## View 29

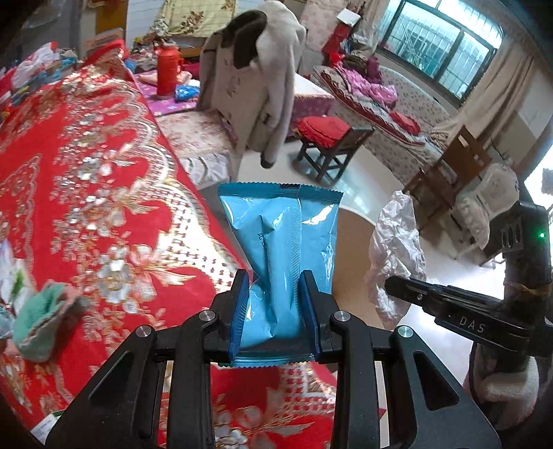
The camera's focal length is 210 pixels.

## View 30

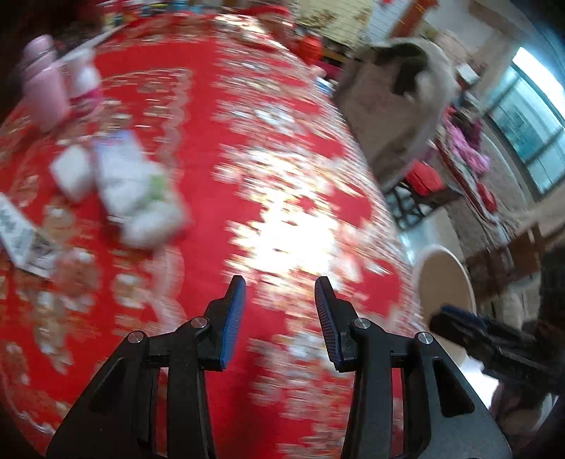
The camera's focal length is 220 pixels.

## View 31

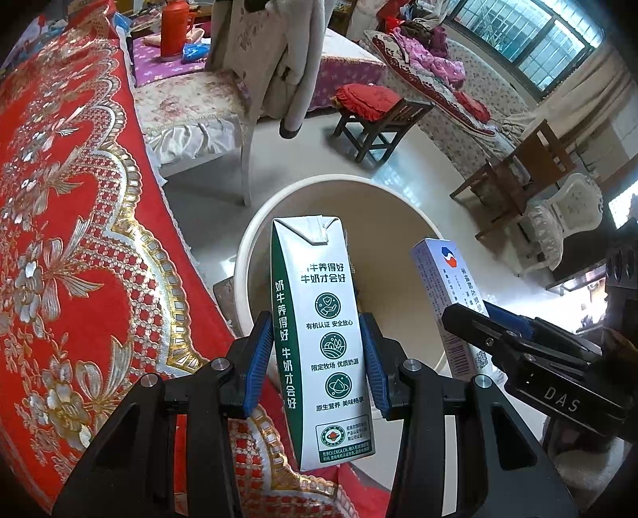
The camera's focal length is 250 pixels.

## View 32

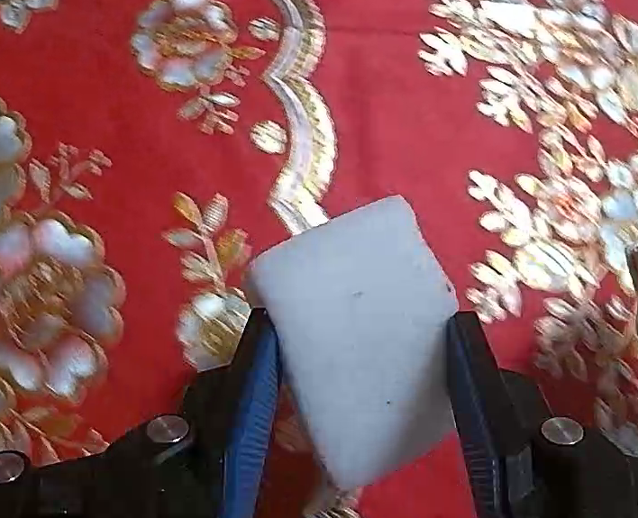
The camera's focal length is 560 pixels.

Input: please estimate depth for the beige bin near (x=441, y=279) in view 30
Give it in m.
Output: Roughly 0.403 metres
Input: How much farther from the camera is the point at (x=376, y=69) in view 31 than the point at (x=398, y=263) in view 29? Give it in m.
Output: 1.060 metres
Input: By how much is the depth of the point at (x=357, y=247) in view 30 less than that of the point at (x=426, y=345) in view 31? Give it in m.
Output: 0.063 metres
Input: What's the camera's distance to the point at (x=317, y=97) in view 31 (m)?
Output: Roughly 1.266 metres
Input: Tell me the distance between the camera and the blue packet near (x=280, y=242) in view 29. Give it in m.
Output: Roughly 0.118 metres
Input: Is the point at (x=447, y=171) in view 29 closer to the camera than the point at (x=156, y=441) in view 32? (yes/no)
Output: No
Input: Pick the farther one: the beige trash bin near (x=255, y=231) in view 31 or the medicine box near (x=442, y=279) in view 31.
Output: The beige trash bin
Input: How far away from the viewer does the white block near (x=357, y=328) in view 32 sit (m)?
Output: Roughly 0.108 metres
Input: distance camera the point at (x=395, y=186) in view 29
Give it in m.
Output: Roughly 1.819 metres
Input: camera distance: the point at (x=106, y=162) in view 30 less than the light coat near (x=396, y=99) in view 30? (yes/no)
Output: Yes
